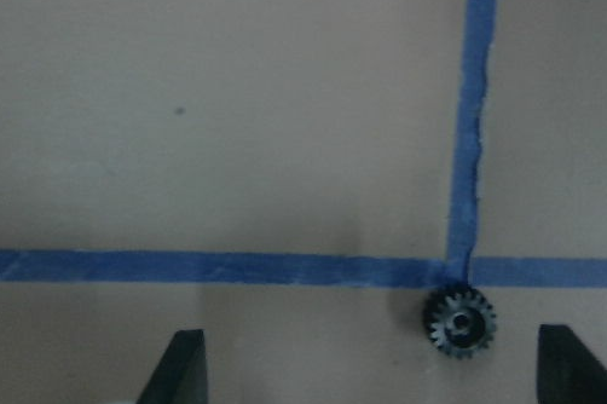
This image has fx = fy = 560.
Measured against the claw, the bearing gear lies right.
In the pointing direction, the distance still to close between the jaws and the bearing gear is 2 cm.
